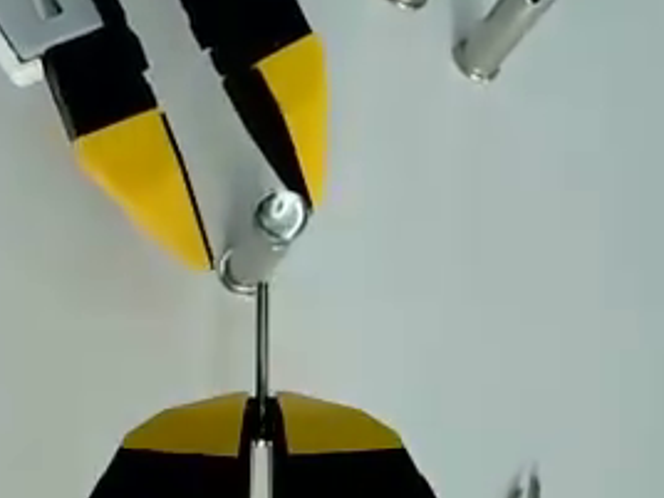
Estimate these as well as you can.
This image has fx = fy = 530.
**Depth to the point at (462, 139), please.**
22.7 centimeters

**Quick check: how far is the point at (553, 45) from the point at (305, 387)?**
22.9 centimeters

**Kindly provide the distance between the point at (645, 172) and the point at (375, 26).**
17.7 centimeters

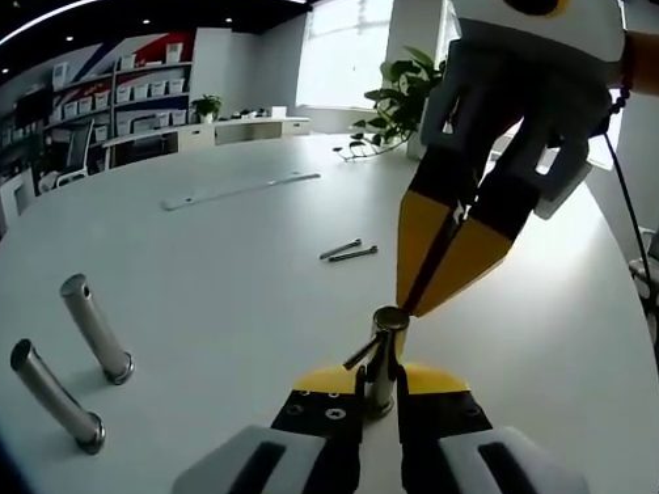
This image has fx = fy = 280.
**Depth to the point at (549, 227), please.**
36.2 centimeters

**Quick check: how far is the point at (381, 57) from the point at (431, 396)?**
354.9 centimeters

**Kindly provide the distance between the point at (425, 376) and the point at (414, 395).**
1.3 centimeters

